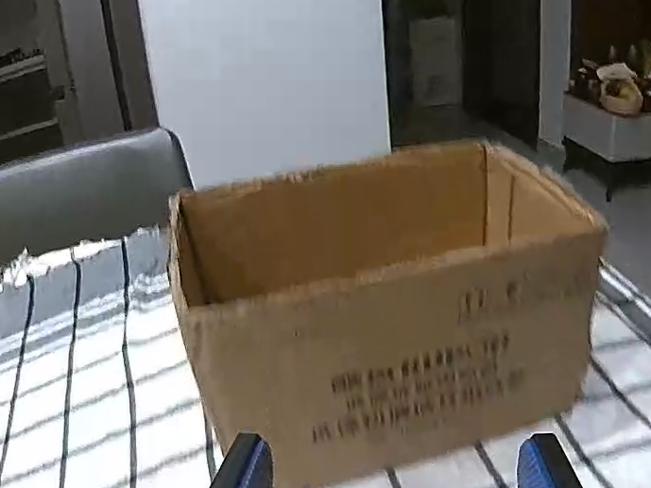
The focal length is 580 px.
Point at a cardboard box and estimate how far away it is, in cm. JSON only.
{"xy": [388, 310], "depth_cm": 28.4}
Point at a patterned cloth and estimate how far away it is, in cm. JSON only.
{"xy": [58, 426], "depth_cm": 39.9}
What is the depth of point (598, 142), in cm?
229.2
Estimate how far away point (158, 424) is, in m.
0.402
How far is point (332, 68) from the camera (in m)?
1.384
